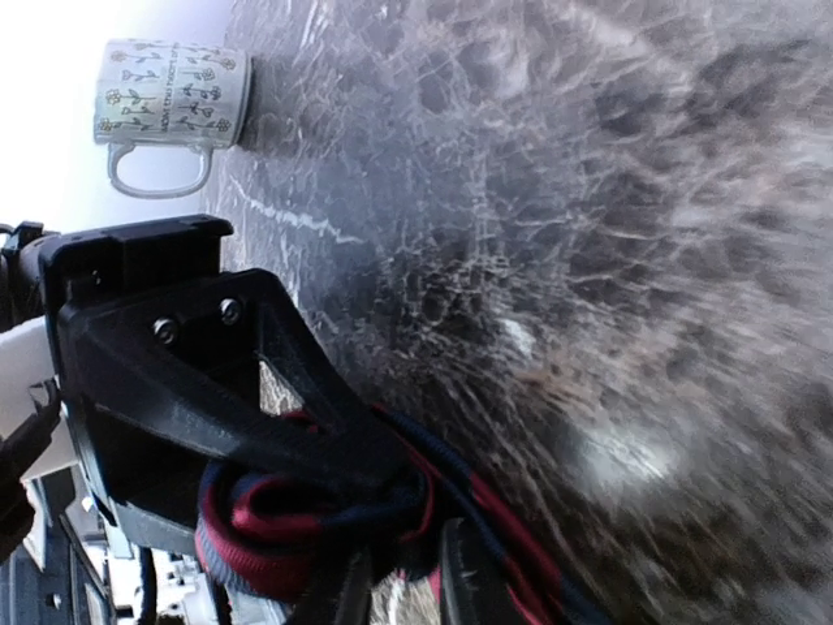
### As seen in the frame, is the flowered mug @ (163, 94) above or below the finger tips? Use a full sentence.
In the frame, the flowered mug @ (163, 94) is above the finger tips.

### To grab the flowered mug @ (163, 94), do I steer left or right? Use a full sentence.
Horizontally, the flowered mug @ (163, 94) is offset from the gripper to the left.

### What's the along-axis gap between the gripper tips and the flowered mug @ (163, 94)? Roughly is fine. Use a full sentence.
Looking down the gripper's axis, the fingertips are behind the flowered mug @ (163, 94) by 24 cm.

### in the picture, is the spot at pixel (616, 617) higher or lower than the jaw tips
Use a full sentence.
In the picture, the spot at pixel (616, 617) appears lower than the jaw tips.

